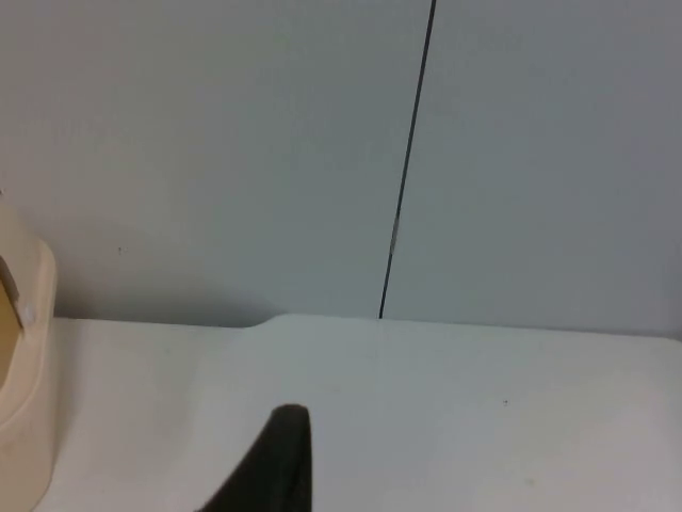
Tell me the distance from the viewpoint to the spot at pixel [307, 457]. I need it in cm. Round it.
It's about 10 centimetres away.
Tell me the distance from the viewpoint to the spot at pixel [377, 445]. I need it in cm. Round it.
It's about 63 centimetres away.
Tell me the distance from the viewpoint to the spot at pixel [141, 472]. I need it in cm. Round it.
It's about 58 centimetres away.
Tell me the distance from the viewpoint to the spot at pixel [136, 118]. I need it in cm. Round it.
It's about 58 centimetres away.
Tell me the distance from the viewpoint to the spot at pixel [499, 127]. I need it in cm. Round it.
It's about 58 centimetres away.
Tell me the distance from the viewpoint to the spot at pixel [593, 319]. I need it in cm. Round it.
It's about 76 centimetres away.
